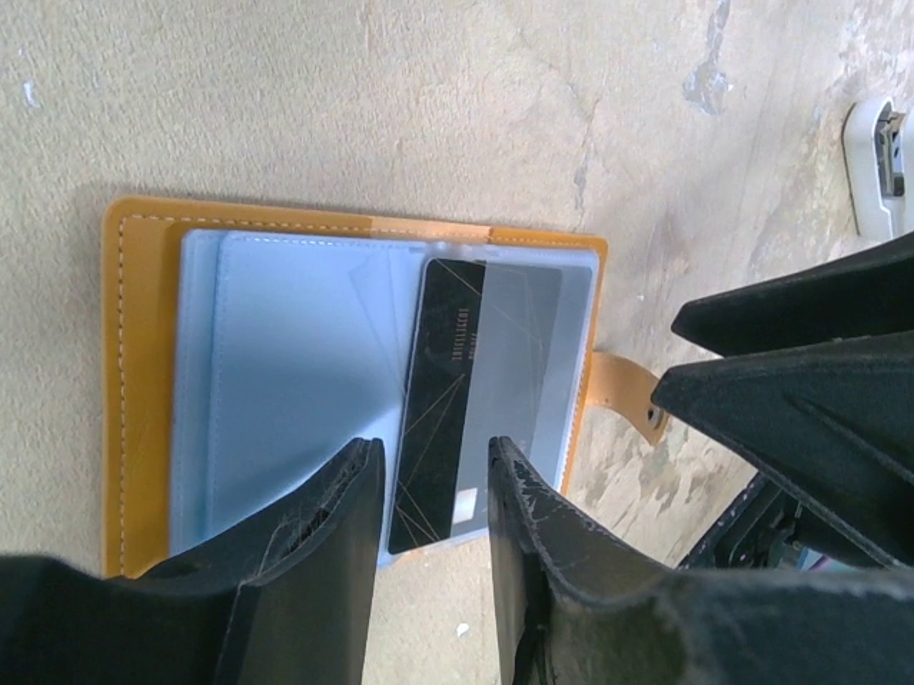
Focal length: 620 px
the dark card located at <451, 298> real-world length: 8 centimeters
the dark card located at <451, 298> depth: 17 centimeters
